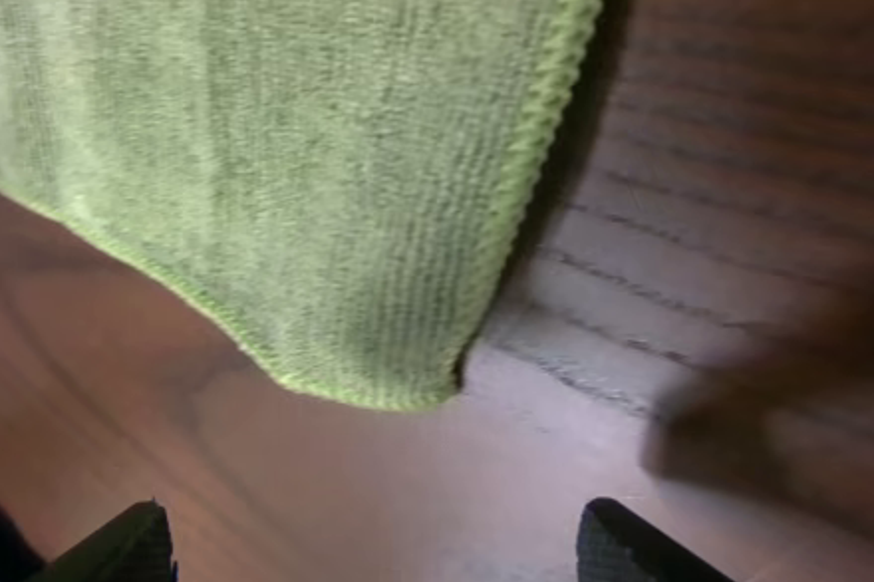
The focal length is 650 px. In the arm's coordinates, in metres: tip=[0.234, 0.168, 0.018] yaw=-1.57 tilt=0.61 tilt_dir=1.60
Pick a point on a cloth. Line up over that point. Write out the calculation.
Cloth: pixel (275, 118)
Spot straight below the gripper: (473, 435)
Offset right in the picture ≈ -0.045 m
Offset up in the picture ≈ 0.053 m
Picture right, in the arm's axes = (cos(yaw), sin(yaw)) = (cos(-1.57), sin(-1.57)) = (0.001, -1.000)
Picture up, in the arm's axes = (-sin(yaw), cos(yaw)) = (1.000, 0.001)
Move = offset right × picture right + offset up × picture up = -0.045 × (0.001, -1.000) + 0.053 × (1.000, 0.001) = (0.053, 0.045) m
Goal = tip + move = (0.234, 0.168) + (0.053, 0.045) = (0.287, 0.213) m
Length of the move = √(0.053² + 0.045²) = 0.070 m
Already lined up (within 0.02 m)? 0.070 ≥ 0.02, so no
